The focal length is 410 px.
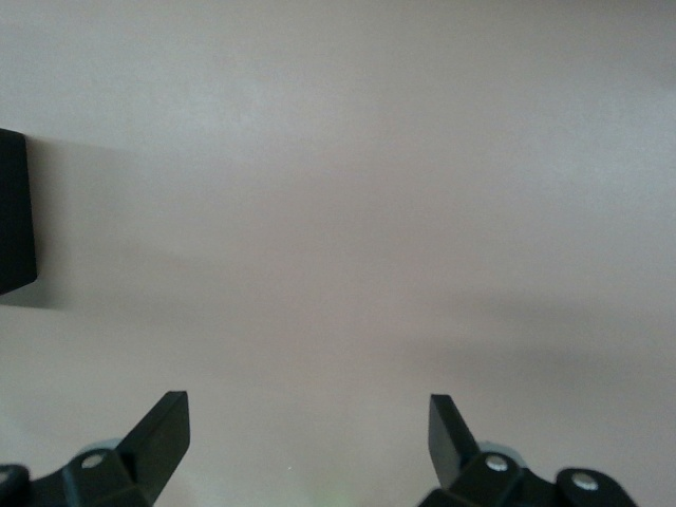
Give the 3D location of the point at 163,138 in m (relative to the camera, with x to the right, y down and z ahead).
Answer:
(-0.249, -0.163, 0.571)

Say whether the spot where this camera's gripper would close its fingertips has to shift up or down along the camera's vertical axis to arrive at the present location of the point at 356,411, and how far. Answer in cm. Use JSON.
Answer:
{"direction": "down", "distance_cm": 17.8}

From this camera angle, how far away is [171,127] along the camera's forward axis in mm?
567

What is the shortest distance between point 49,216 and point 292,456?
0.523 m

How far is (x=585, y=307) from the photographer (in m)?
0.564

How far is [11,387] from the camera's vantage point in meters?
0.664

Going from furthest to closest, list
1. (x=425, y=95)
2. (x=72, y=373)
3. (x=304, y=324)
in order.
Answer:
(x=72, y=373) > (x=304, y=324) > (x=425, y=95)

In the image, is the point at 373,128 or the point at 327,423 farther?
the point at 327,423

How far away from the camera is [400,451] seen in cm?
62.6

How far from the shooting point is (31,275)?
2.000 ft

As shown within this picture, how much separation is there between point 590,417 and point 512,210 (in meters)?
0.329

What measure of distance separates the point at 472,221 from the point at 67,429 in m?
0.724

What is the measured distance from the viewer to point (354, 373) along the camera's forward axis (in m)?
0.610

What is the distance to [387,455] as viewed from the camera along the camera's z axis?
0.630m

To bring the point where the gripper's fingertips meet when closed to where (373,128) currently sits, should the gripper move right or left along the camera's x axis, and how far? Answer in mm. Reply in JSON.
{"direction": "right", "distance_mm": 54}

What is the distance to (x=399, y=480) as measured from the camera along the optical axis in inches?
25.01

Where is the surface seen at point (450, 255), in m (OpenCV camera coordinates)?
(0.152, 0.000, 0.566)

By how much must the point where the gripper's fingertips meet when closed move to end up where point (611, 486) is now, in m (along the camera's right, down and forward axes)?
(0.074, -0.006, -0.070)

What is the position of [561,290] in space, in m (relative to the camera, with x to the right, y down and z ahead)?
(0.305, 0.050, 0.562)

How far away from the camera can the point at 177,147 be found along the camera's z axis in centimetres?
57.1

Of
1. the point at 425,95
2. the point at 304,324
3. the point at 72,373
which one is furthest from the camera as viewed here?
the point at 72,373

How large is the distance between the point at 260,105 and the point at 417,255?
29.7 centimetres

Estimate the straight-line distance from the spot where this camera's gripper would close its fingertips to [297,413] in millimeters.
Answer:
504

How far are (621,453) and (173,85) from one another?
2.729 ft

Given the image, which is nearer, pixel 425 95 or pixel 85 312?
pixel 425 95

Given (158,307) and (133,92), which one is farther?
(158,307)

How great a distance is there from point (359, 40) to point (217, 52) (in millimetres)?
191
